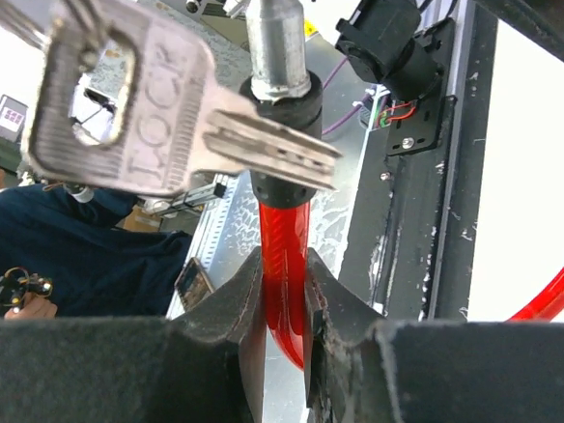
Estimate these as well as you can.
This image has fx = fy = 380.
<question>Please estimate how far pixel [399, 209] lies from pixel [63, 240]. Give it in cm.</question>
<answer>78.8</answer>
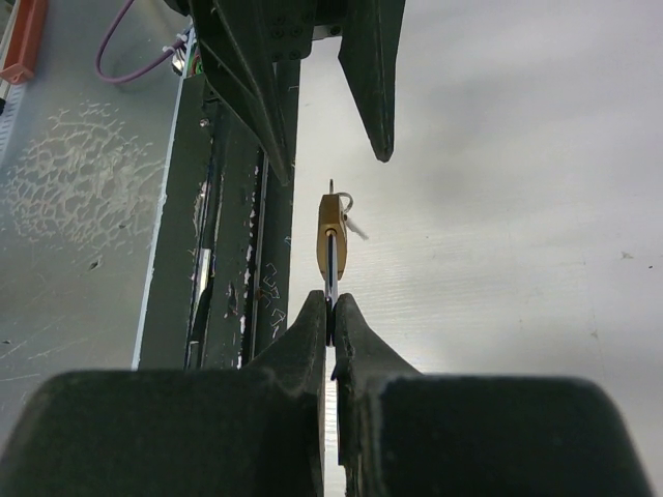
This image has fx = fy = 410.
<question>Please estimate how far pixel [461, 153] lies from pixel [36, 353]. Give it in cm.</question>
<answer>51.0</answer>
